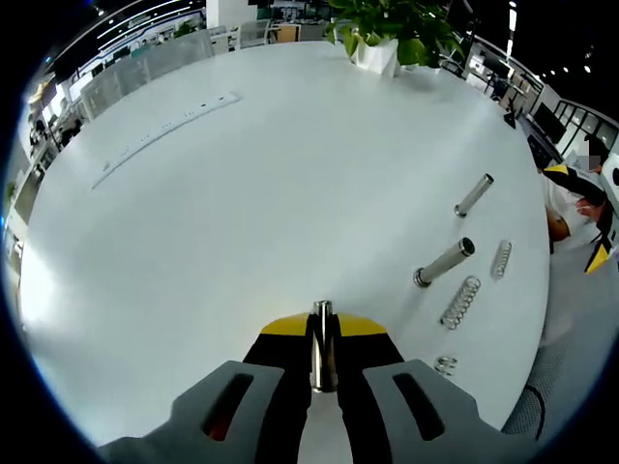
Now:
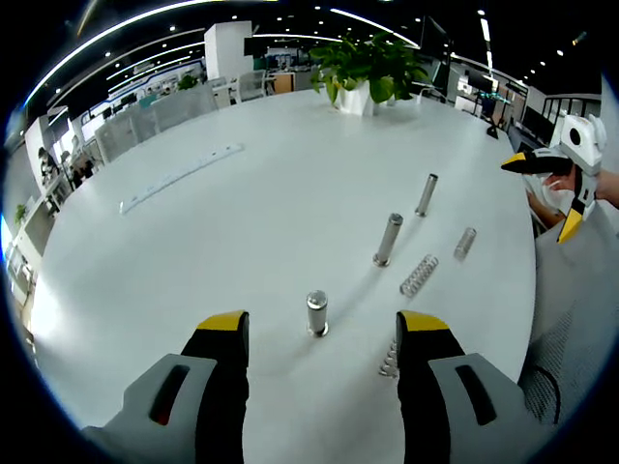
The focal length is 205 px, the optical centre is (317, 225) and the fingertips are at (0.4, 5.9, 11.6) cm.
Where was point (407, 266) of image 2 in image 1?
[449, 289]
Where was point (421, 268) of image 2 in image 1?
[464, 294]
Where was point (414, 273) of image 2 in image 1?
[456, 300]
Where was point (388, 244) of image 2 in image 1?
[443, 268]
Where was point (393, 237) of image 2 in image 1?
[453, 264]
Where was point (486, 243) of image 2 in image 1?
[518, 258]
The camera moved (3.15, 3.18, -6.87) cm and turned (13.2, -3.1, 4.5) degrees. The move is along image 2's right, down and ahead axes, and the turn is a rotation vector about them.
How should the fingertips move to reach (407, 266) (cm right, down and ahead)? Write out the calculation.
In image 1: (449, 289)
Lens distortion: too large to triangulate
Estimated depth ≈ 19.2 cm
Right of the camera ≈ 9.2 cm
Down from the camera ≈ 4.1 cm
From the fingertips = (right, down, depth) - fingertips = (9.2, 4.1, 19.2) - (0.4, 5.9, 11.6) = (8.8, -1.8, 7.6) cm
If I closed now, would that point be between the fingertips? no
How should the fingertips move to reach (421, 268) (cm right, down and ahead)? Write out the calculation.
In image 1: (464, 294)
Lens distortion: too large to triangulate
Estimated depth ≈ 18.1 cm
Right of the camera ≈ 10.2 cm
Down from the camera ≈ 4.2 cm
From the fingertips = (right, down, depth) - fingertips = (10.2, 4.2, 18.1) - (0.4, 5.9, 11.6) = (9.8, -1.7, 6.5) cm
If I closed now, would that point be between the fingertips? no
